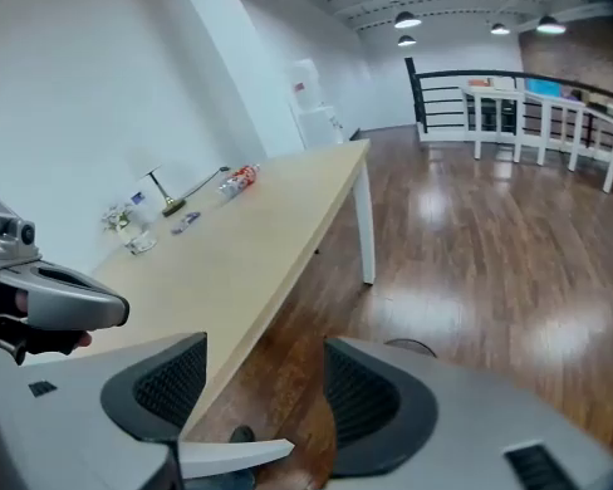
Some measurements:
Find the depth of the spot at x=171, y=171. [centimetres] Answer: 87.8
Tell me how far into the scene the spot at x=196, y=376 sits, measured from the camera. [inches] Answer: 2.7
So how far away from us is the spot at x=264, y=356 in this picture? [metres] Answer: 0.889
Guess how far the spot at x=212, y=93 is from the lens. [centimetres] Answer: 97.3
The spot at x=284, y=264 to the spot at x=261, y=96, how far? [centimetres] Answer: 138.7
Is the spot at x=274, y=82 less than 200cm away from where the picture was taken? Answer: Yes.
